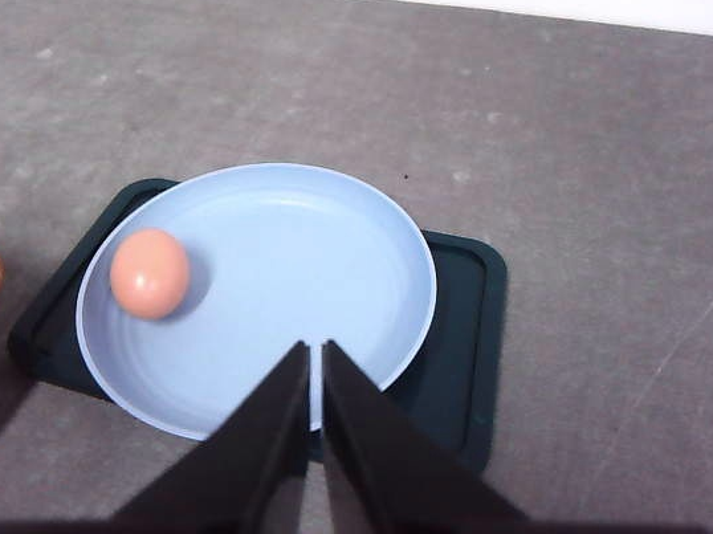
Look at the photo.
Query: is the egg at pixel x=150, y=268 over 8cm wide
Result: Nope
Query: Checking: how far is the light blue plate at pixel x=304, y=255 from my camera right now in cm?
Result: Somewhere near 37.5cm.
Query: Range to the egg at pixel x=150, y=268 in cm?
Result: About 32.5cm.
